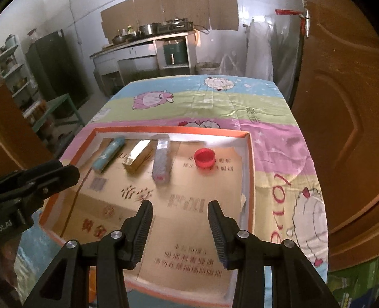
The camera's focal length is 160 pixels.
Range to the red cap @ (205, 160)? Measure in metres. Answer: About 0.223 m from the camera.
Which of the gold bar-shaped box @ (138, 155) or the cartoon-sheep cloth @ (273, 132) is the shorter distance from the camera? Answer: The gold bar-shaped box is closest.
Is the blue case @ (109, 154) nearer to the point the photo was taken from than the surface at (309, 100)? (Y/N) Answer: Y
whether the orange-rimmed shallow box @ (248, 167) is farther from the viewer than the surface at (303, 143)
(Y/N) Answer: N
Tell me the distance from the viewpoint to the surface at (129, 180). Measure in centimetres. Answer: It's 21.8 cm away.
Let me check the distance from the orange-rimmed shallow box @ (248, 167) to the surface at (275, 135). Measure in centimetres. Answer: They're about 11.8 cm apart.
